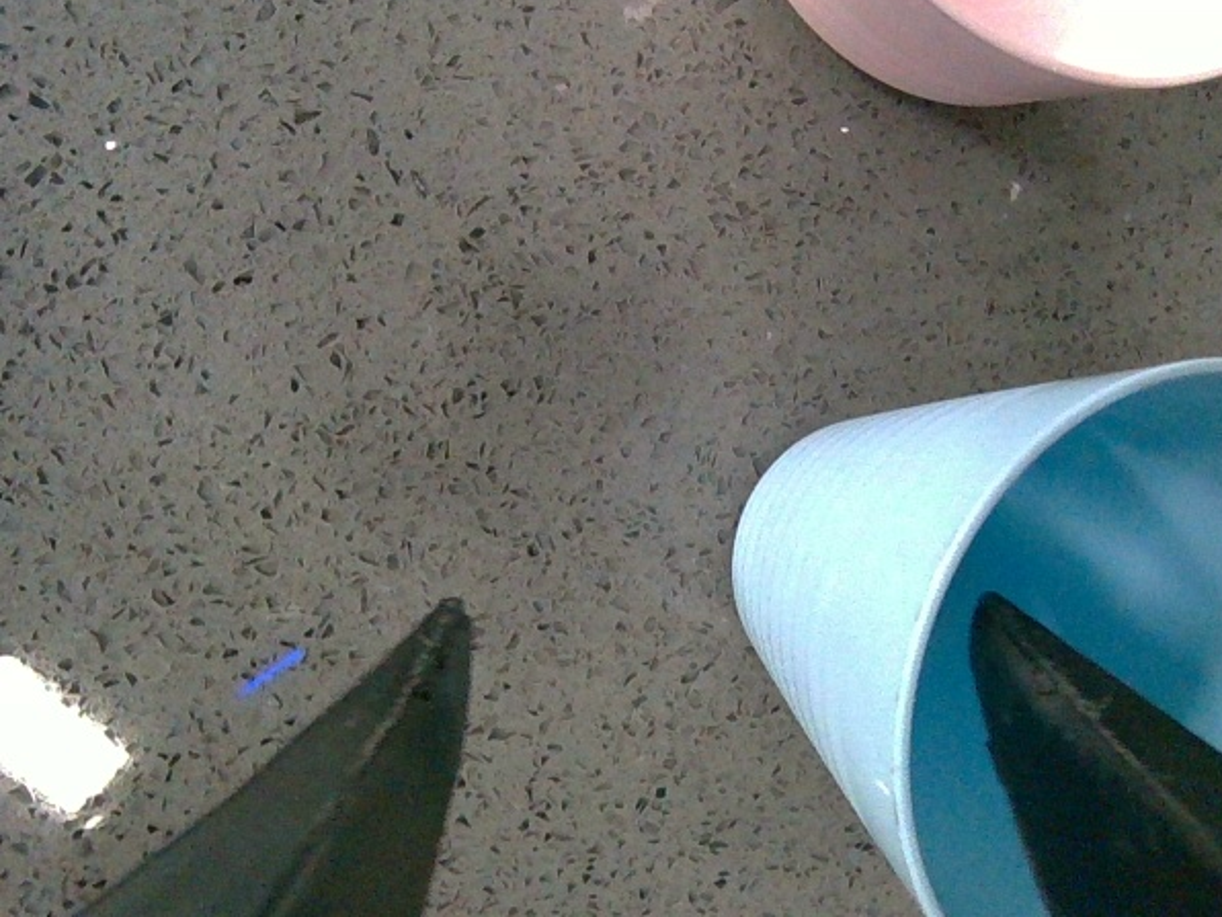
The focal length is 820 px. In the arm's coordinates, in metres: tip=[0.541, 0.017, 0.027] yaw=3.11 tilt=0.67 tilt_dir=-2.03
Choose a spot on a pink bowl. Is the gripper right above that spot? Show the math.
Pink bowl: pixel (909, 29)
Spot straight below the gripper: (598, 573)
Gap right in the picture ≈ 0.038 m
Gap up in the picture ≈ 0.091 m
Picture right, in the arm's axes = (cos(yaw), sin(yaw)) = (cos(3.11), sin(3.11)) = (-1.000, 0.032)
Picture up, in the arm's axes = (-sin(yaw), cos(yaw)) = (-0.032, -1.000)
Move = gap right · picture right + gap up · picture up = 0.038 · (-1.000, 0.032) + 0.091 · (-0.032, -1.000) = (-0.041, -0.090) m
Target = tip + move = (0.541, 0.017) + (-0.041, -0.090) = (0.500, -0.073) m
Length of the move = √((-0.041)² + (-0.090)²) = 0.099 m
Lined up (within 0.02 m)? 0.099 ≥ 0.02, so no
